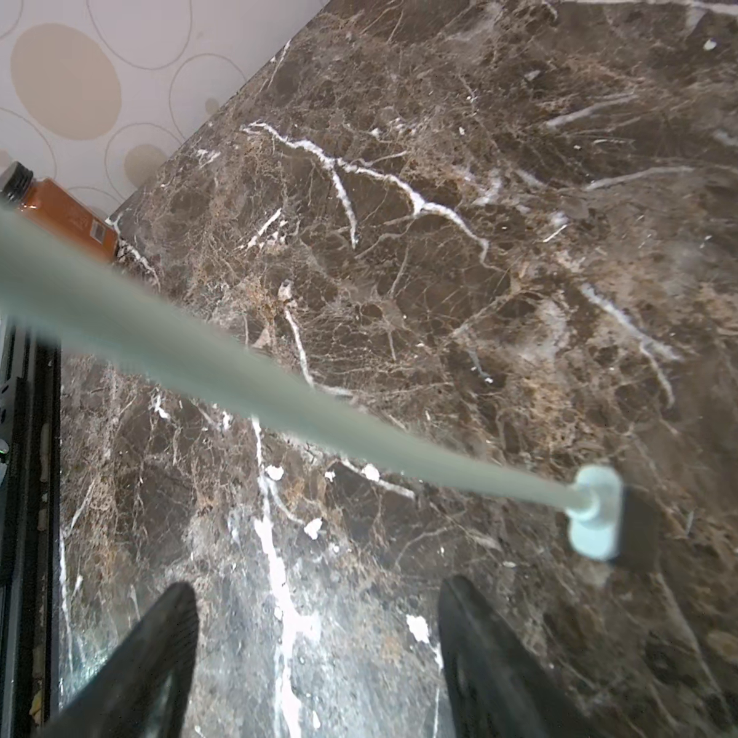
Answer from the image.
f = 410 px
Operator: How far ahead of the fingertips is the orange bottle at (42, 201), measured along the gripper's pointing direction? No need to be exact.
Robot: 35 centimeters.
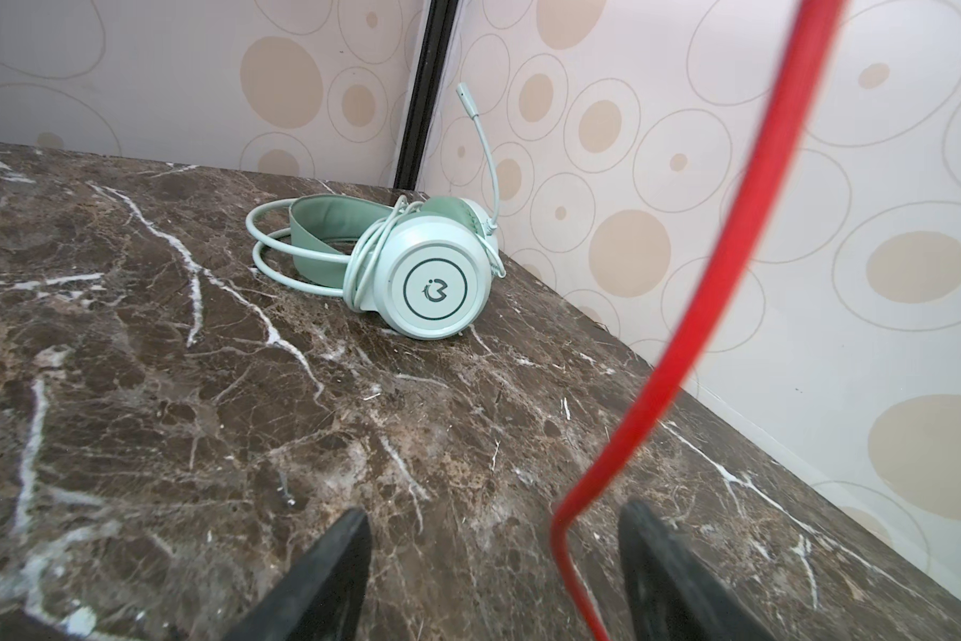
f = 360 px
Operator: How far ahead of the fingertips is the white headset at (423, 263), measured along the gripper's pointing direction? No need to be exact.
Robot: 20 centimeters.
